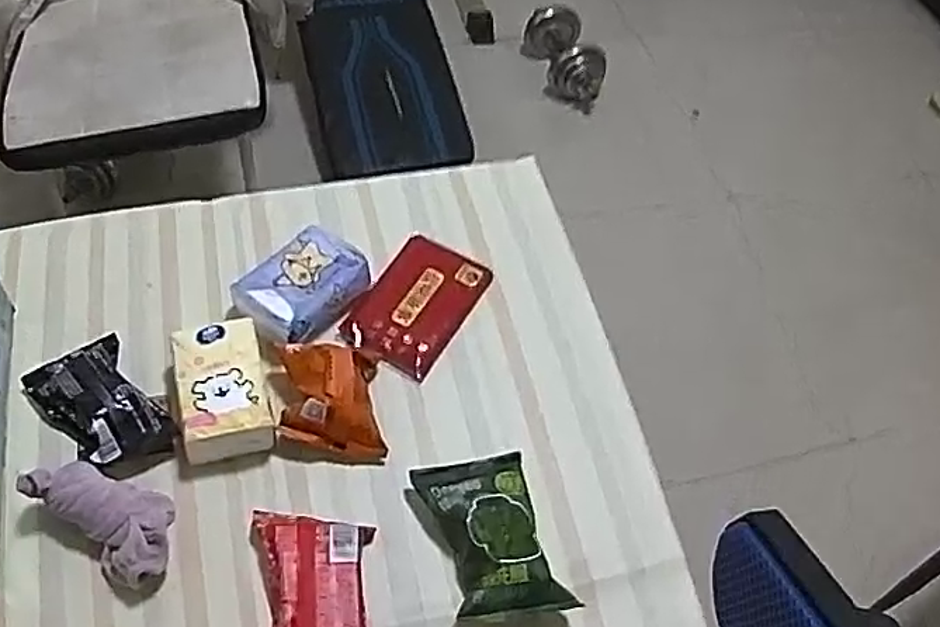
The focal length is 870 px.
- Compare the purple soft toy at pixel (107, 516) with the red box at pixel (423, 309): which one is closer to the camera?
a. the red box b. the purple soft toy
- b. the purple soft toy
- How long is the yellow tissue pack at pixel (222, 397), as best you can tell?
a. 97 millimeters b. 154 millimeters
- a. 97 millimeters
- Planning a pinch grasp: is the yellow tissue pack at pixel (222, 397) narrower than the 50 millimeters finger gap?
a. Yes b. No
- b. No
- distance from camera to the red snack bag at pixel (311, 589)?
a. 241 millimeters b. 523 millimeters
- b. 523 millimeters
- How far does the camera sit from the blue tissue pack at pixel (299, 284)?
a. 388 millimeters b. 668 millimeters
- b. 668 millimeters
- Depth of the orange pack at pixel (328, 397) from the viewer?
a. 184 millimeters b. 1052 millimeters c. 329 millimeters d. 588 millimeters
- d. 588 millimeters
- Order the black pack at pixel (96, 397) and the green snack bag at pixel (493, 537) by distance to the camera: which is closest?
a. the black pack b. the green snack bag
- b. the green snack bag
